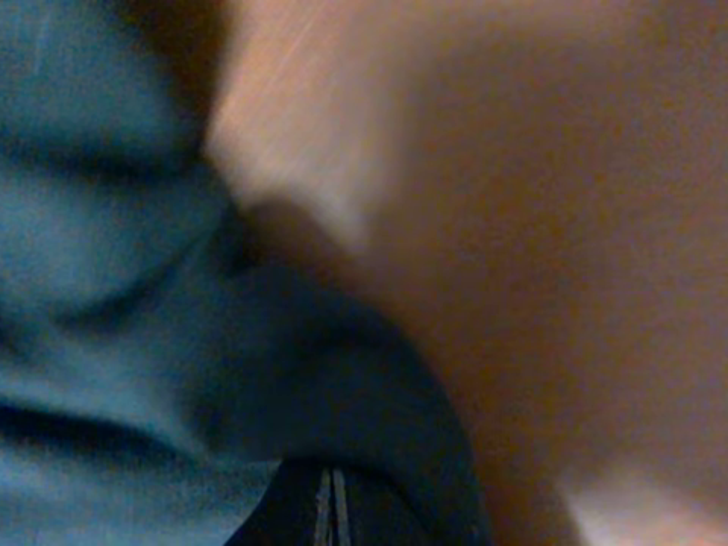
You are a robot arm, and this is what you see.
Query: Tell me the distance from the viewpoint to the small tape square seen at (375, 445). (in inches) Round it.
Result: I'd need a view that shows the small tape square, and this one doesn't.
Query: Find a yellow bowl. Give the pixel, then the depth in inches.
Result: This photo doesn't show any yellow bowl.
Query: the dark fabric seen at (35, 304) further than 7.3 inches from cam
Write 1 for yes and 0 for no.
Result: 0
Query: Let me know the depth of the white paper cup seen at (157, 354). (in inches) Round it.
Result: I don't see any white paper cup in this image.
